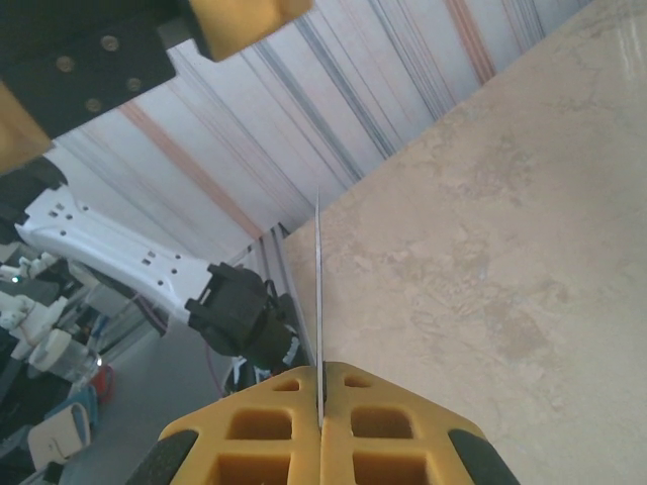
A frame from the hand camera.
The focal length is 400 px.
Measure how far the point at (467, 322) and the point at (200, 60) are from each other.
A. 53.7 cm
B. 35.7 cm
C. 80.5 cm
A
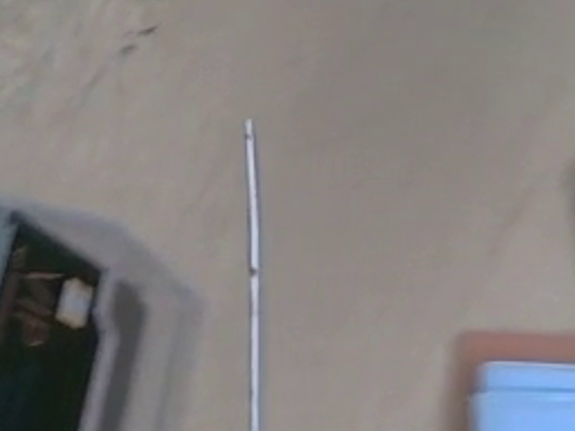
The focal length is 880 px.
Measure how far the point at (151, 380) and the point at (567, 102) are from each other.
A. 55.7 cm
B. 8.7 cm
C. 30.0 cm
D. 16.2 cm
D
